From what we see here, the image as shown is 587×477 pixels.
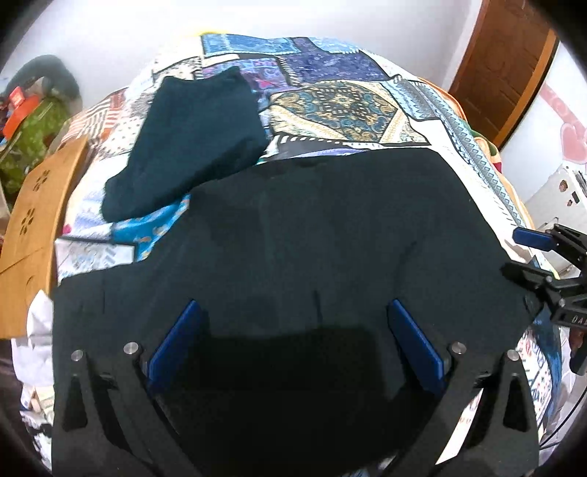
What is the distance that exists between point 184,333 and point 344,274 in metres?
0.092

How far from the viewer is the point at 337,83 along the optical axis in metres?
0.315

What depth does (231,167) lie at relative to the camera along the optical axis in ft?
0.787

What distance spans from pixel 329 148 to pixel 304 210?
0.097m

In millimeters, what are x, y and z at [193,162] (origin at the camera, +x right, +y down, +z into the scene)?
(-120, -88, 238)

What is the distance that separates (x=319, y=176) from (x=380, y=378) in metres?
0.142

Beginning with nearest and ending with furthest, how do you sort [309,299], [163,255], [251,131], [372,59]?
[309,299]
[163,255]
[251,131]
[372,59]

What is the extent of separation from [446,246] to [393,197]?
0.174 ft

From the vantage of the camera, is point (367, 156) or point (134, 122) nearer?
point (367, 156)

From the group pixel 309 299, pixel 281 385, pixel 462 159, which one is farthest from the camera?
pixel 462 159

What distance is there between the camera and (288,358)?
108 mm

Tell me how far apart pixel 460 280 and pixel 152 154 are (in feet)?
1.241

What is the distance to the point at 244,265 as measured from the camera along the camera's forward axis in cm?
14.3

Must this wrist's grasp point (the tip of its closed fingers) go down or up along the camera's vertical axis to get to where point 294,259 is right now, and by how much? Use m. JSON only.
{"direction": "up", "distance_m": 0.021}

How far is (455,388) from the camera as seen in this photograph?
4.5cm

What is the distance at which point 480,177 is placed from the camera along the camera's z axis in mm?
281

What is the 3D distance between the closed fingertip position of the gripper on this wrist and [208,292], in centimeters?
5.6

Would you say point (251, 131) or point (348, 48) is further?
point (348, 48)

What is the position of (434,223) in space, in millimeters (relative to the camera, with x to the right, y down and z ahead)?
(103, -10, 144)

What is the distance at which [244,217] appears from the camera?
0.161m

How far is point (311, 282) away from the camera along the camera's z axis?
0.129 meters

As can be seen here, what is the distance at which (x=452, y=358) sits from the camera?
5.8cm

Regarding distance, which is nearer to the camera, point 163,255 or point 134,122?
point 163,255

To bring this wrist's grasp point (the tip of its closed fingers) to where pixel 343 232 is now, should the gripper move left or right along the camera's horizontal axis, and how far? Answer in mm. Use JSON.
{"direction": "right", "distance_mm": 32}

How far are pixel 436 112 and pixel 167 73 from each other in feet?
1.965

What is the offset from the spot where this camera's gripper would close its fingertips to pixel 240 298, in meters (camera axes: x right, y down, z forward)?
(-0.032, 0.002, 0.000)

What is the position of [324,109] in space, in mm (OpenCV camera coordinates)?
(41, -176, 276)
